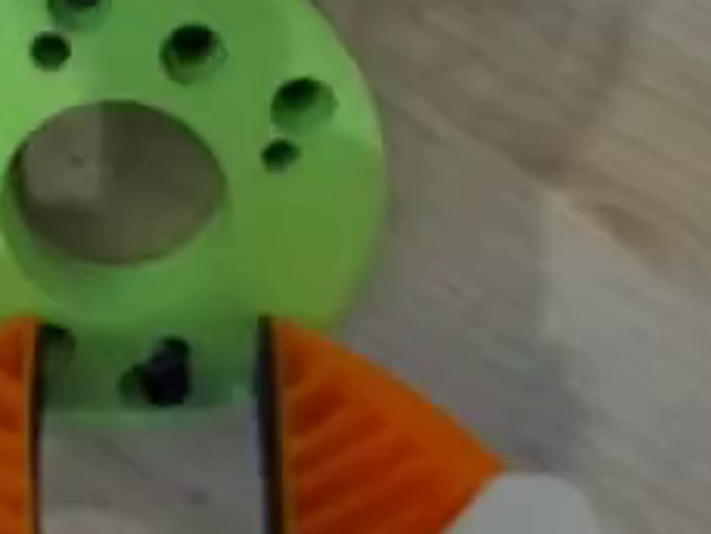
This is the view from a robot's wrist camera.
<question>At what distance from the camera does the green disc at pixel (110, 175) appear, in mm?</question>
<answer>approximately 201 millimetres</answer>
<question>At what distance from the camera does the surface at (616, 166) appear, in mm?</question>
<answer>approximately 220 millimetres</answer>
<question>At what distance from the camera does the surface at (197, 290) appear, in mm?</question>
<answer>approximately 205 millimetres</answer>
